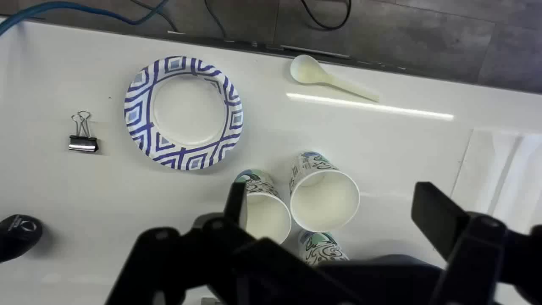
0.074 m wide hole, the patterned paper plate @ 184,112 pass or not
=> No
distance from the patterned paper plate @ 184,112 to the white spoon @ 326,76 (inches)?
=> 8.1 in
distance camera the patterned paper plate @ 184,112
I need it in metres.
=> 0.437 m
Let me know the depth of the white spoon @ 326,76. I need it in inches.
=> 17.2 in
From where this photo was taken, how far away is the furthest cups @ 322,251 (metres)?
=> 0.449 m
